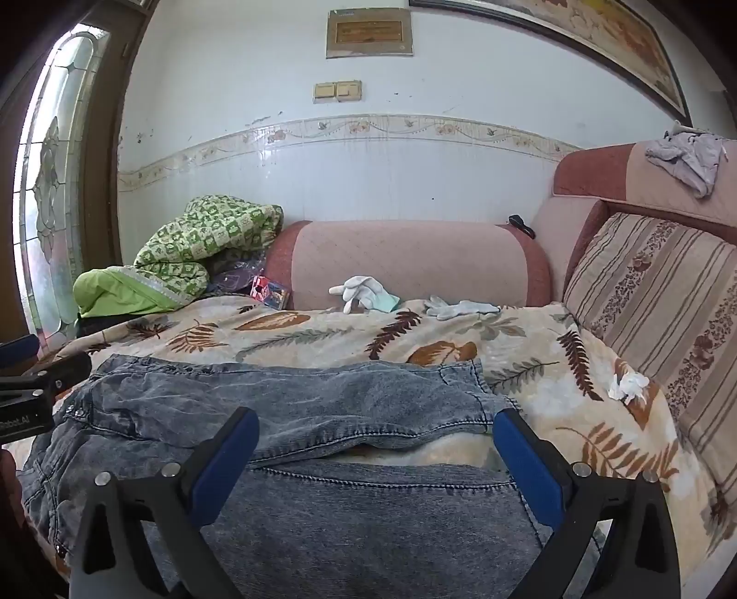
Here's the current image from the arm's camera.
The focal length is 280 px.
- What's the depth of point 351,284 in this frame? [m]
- 0.665m
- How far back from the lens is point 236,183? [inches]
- 34.4in
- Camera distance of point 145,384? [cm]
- 29.0cm
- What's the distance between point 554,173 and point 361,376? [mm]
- 1074mm
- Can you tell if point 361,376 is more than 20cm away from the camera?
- yes
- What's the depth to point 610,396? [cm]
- 30.4cm
